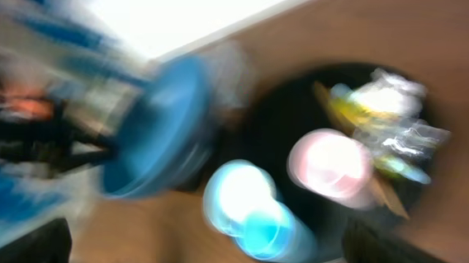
Check whether the pink cup located at column 329, row 159 lies right of the TCP.
(A) No
(B) Yes
(B) Yes
Still short of the pink cup located at column 329, row 159 after the jaws advance 40 centimeters straight ahead?
(A) No
(B) Yes
(A) No
